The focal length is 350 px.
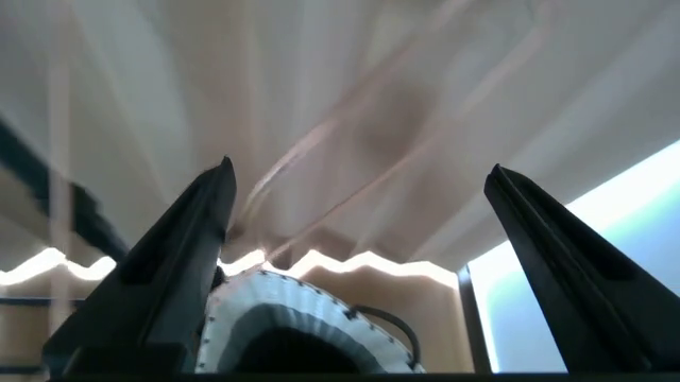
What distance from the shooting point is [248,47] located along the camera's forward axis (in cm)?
44.1

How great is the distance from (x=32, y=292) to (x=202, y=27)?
93.0 centimetres

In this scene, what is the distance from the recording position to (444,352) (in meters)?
1.073

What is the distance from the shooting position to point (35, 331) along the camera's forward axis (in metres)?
0.866

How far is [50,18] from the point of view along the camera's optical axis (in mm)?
372

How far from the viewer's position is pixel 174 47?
424 mm

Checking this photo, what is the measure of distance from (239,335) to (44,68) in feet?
1.884

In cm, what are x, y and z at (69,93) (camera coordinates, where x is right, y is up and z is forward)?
(-36.8, 13.6, 47.0)

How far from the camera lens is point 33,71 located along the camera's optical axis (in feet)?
1.426

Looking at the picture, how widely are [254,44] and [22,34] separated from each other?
0.845 feet

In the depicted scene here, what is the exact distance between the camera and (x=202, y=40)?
423 millimetres

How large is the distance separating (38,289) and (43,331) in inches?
4.37

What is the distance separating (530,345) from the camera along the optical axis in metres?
0.889

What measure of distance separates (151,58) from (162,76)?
0.105 feet

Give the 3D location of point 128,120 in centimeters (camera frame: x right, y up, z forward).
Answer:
(-32.1, 11.1, 52.7)

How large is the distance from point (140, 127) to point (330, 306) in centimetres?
45.5

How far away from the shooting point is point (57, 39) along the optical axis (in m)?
0.395

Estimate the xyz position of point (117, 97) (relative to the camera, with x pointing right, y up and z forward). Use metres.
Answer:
(-0.310, 0.134, 0.483)
